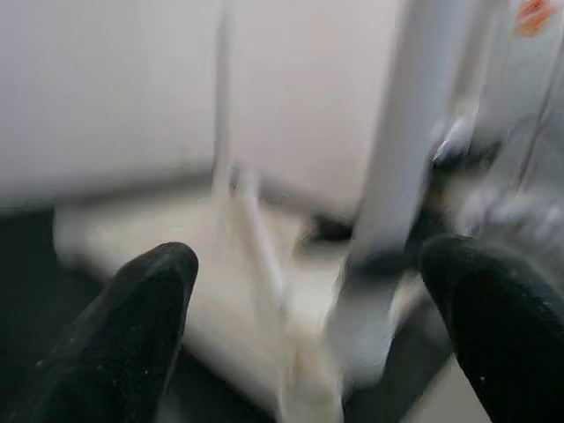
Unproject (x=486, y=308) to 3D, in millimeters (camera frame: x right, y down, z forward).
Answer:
(42, 20, 72)

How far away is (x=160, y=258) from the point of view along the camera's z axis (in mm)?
86

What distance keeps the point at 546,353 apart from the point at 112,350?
0.243 ft

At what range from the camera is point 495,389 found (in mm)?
68

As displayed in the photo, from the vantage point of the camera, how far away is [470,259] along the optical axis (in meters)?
0.079

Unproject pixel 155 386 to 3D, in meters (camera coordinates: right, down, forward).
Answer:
(-0.026, 0.036, 0.072)

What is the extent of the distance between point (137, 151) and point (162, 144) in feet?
0.194

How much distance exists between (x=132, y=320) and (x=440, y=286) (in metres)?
0.068

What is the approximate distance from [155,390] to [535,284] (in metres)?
0.078

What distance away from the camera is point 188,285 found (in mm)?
95

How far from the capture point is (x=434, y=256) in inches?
3.56

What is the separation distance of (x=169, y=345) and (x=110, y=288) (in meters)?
0.019

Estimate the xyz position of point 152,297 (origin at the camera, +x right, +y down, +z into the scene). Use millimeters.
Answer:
(-27, 18, 74)

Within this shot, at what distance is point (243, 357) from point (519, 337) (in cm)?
33.9

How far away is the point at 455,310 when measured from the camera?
80mm

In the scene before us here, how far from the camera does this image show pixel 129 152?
80.0cm

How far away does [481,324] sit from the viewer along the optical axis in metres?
0.073

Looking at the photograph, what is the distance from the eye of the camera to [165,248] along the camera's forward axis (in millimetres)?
94
